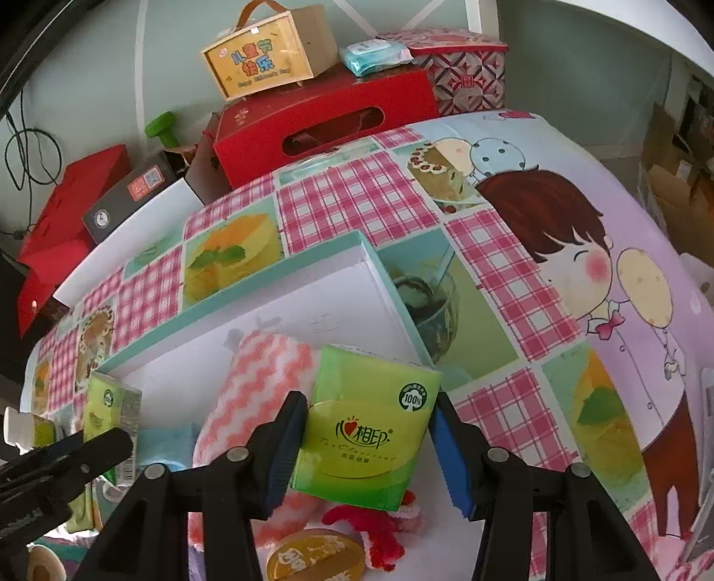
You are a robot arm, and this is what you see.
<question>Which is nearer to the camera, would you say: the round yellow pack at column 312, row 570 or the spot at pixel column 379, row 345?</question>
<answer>I'd say the round yellow pack at column 312, row 570.</answer>
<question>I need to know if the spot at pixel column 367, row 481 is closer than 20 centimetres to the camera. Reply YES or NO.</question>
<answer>YES.</answer>
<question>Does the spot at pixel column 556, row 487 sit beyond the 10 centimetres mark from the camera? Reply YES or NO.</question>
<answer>NO.</answer>
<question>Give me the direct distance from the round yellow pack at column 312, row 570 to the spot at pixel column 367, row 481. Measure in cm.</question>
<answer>~6.7 centimetres</answer>
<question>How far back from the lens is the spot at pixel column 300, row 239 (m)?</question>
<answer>Somewhere near 0.246 metres.</answer>
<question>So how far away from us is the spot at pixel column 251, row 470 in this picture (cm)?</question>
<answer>It's 6.8 centimetres away.</answer>
